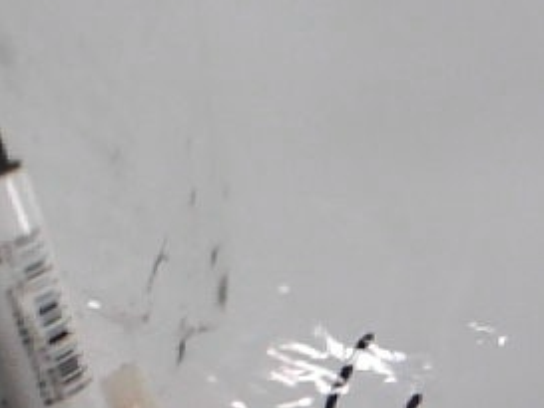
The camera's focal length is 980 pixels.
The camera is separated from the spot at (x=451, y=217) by 0.224 meters.
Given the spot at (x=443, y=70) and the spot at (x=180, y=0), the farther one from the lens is the spot at (x=443, y=70).
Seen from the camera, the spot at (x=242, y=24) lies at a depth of 0.192 meters.
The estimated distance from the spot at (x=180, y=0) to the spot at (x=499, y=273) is 0.101 meters.
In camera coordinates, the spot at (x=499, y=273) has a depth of 0.233 meters.
